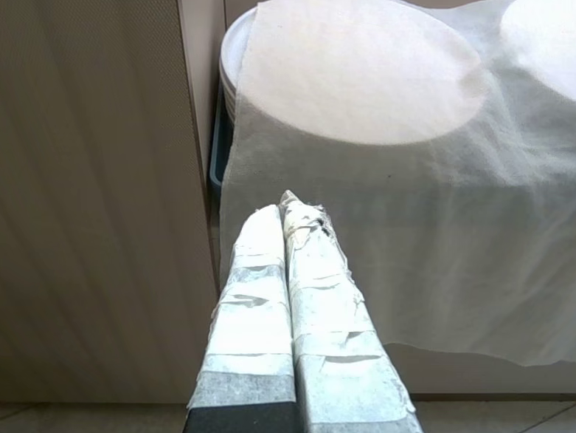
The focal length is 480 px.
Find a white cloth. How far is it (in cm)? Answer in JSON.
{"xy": [518, 206], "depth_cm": 37.5}
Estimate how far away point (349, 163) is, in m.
0.36
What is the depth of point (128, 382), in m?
0.63
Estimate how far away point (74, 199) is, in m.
0.37
